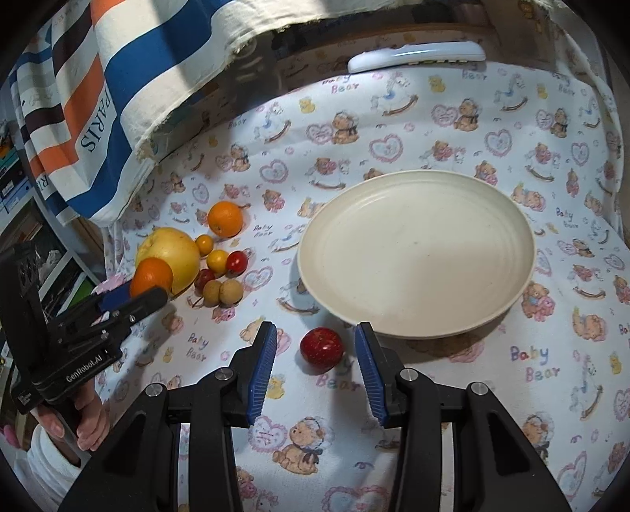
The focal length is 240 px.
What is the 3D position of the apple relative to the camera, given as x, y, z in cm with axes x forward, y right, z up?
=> (23.7, -15.8, 1.5)
